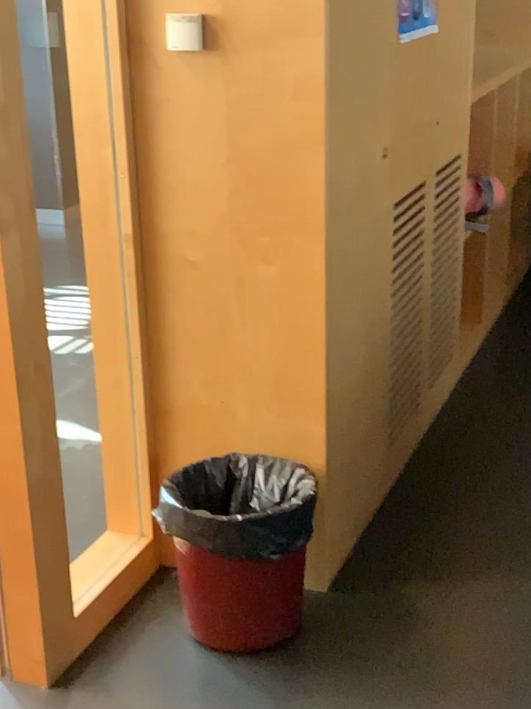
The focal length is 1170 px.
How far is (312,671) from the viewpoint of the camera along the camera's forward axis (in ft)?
8.73

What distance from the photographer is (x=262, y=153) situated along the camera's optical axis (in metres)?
2.71

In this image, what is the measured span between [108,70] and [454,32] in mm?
1359

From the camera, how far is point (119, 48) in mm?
2725

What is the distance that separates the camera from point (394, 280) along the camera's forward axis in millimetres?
3482

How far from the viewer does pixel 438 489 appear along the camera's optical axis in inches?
141

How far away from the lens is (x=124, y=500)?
312 centimetres

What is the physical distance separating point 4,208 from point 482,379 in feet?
8.42

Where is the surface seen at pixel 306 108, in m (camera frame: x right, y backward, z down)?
(0.09, -2.65, -0.55)

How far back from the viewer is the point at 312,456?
9.49 ft

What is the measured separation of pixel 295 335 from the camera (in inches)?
111

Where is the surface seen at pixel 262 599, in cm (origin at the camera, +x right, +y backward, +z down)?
(-1, -271, 57)

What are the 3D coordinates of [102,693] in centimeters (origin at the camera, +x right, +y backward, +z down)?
(-36, -259, 75)

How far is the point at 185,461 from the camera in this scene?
3.02 metres
